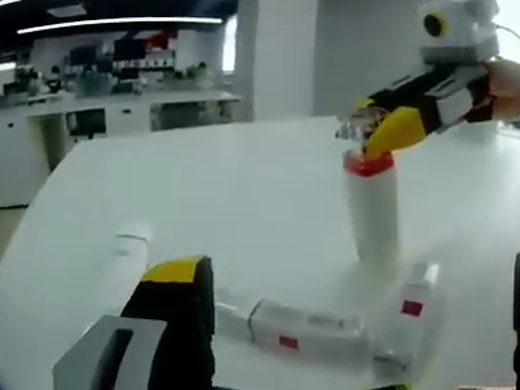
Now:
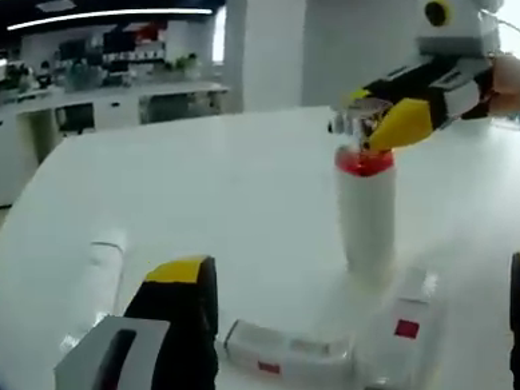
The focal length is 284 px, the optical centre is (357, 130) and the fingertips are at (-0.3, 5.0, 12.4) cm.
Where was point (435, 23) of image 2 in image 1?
[433, 34]
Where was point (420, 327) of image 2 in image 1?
[423, 307]
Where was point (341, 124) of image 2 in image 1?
[346, 131]
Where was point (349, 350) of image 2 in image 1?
[361, 329]
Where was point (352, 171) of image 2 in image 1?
[357, 172]
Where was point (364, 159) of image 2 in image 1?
[366, 161]
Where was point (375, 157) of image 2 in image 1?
[376, 159]
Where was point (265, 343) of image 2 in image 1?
[285, 318]
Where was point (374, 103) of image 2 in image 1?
[373, 111]
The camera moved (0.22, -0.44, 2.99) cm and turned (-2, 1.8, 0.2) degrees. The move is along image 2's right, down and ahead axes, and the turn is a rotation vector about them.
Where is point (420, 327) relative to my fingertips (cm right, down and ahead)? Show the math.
In image 1: (423, 307)
Lens distortion: too large to triangulate
Depth ≈ 15.3 cm
Right of the camera ≈ 4.2 cm
Down from the camera ≈ 13.3 cm
From the fingertips = (right, down, depth) - fingertips = (4.2, 13.3, 15.3) - (-0.3, 5.0, 12.4) = (4.5, 8.3, 2.9) cm
If I closed now, would that point be between the fingertips? no
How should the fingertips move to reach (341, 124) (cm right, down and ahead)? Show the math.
In image 1: (346, 131)
Lens distortion: small
Corrected for the turn = (346, 131) rotated by (2, -1.8, -0.2) degrees = (337, 121)
Parallax in x = 337 - 341 = -4 px, too small to triangulate
Depth ≈ 20.8 cm
Right of the camera = (x - centre x) * depth / focal length = (341 - 357) * 20.8 / 284 = -1.2 cm
Down from the camera = (y - centre y) * depth / focal length = (124 - 130) * 20.8 / 284 = -0.4 cm
From the fingertips = (right, down, depth) - fingertips = (-1.2, -0.4, 20.8) - (-0.3, 5.0, 12.4) = (-0.9, -5.4, 8.4) cm
If I closed now, would that point be between the fingertips? no
